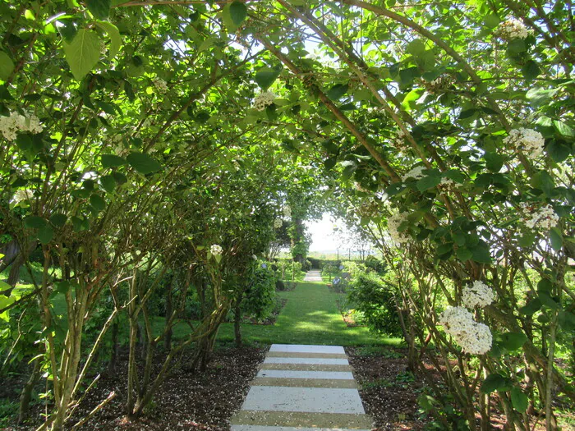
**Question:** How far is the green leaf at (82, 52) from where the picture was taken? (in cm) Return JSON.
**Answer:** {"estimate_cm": 70.7}

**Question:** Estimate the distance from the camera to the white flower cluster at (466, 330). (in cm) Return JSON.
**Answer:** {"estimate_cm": 95.1}

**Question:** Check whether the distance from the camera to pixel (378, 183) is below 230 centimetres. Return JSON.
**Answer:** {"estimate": true}

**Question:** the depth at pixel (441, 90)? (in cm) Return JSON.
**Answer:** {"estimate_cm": 103.8}

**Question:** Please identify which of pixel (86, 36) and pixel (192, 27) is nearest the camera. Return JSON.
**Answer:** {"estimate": "pixel (86, 36)"}

